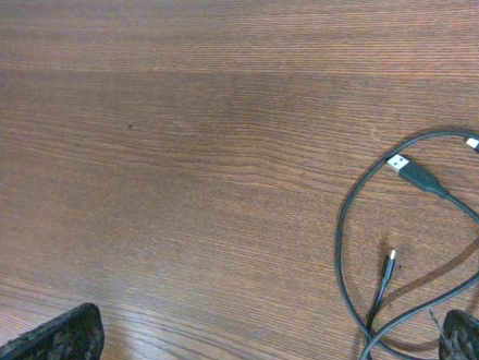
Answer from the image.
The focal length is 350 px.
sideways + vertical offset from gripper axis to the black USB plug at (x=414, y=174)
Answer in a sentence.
You'd move 10.5 centimetres right and 2.5 centimetres down.
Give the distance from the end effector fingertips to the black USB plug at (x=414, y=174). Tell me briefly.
My estimate: 21.0 centimetres.
